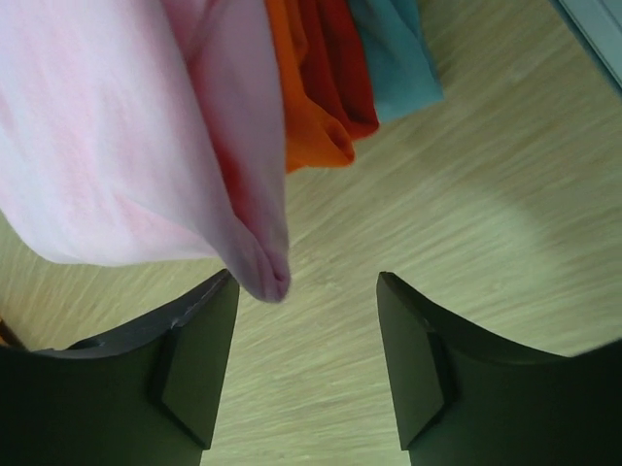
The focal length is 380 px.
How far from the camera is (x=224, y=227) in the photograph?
0.11 m

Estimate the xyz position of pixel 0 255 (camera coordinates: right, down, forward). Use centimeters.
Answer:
(-48.3, 3.6, 58.3)

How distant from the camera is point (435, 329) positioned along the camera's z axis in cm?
8.6

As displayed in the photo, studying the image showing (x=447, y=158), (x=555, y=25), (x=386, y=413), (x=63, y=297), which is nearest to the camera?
(x=555, y=25)

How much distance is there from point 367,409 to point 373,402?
0.01 m

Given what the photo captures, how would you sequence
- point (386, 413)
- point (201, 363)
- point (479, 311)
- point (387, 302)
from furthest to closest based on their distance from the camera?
point (386, 413) > point (479, 311) > point (387, 302) > point (201, 363)

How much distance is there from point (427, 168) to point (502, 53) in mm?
61

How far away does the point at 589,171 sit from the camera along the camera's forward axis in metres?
0.16

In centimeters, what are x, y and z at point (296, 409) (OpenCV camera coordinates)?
(-1.4, 16.1, 34.6)

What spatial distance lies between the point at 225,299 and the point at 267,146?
52 mm

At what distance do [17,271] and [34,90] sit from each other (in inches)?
22.25

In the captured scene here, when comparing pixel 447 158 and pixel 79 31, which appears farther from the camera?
pixel 447 158

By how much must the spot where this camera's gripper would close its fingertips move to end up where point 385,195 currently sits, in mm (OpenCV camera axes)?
(44, -39, 67)

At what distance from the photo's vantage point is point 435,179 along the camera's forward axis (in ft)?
0.65

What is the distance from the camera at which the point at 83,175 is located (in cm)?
14.1

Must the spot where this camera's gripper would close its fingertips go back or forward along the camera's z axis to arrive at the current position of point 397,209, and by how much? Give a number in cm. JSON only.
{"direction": "forward", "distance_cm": 6.7}

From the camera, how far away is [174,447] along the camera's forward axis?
0.08m

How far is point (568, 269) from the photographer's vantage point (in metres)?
0.18

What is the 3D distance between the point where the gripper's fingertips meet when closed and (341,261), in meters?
0.10

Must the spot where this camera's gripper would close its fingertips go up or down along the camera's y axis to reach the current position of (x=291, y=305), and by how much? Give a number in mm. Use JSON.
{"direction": "down", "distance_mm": 38}

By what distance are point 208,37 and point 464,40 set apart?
11.6 centimetres

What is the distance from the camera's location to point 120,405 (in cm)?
6.0

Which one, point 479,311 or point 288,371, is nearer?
point 479,311

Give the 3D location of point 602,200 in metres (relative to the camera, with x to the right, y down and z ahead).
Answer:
(0.127, -0.014, 0.165)

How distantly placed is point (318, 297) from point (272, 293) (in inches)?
6.44

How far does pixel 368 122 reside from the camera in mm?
162

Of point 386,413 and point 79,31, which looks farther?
point 386,413
